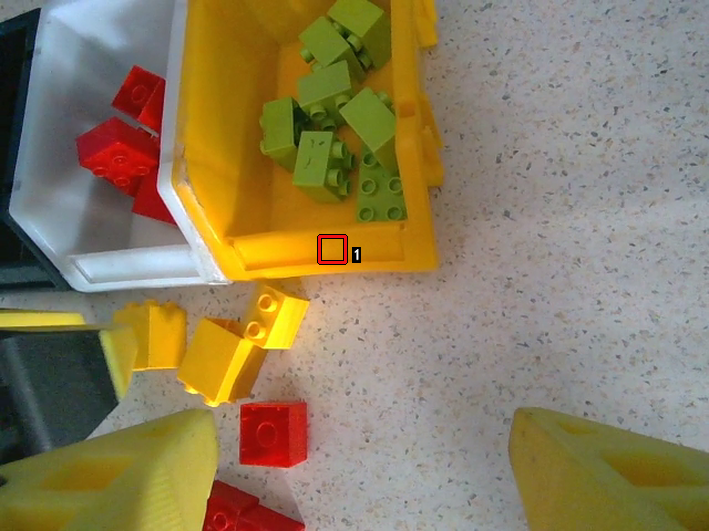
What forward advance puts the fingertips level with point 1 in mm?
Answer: 132
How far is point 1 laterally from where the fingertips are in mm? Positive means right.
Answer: -14
